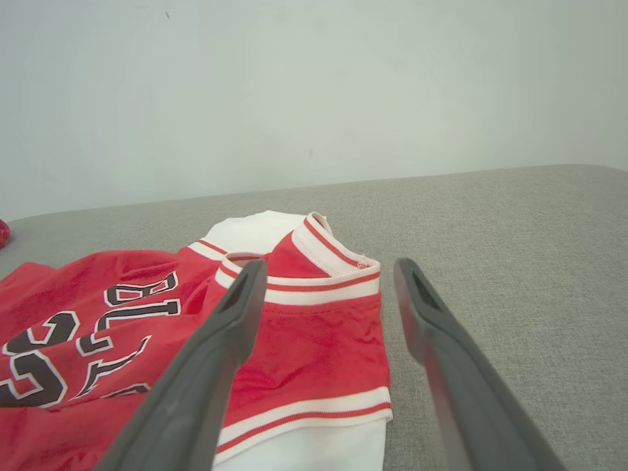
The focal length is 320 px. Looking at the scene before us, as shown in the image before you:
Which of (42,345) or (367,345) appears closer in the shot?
(367,345)

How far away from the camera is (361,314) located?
18.8cm

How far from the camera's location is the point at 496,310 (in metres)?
0.210

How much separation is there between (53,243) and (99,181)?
30.0 centimetres

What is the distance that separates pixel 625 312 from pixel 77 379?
1.182ft

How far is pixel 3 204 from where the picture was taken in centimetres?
74.9

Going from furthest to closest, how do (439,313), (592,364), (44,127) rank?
1. (44,127)
2. (592,364)
3. (439,313)

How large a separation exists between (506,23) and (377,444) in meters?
0.535

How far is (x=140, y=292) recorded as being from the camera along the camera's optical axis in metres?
0.258

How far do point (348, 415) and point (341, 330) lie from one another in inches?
1.79

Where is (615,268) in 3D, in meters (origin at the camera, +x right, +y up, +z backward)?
(0.230, -0.025, -0.222)

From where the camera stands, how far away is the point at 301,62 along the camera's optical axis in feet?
1.616

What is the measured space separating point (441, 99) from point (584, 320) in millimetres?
400

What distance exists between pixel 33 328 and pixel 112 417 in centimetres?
10.1

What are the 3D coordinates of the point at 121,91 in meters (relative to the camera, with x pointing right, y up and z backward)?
(-0.330, 0.247, -0.565)

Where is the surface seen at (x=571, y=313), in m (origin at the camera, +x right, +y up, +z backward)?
(0.171, -0.052, -0.197)

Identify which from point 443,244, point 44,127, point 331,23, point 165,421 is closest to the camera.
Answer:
point 165,421

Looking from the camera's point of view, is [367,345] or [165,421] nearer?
[165,421]

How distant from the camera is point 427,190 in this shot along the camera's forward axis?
37.5 centimetres

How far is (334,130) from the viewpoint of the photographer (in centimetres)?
54.1

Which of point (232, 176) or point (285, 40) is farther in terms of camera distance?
point (232, 176)

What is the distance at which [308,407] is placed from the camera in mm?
176

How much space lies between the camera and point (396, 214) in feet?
1.083
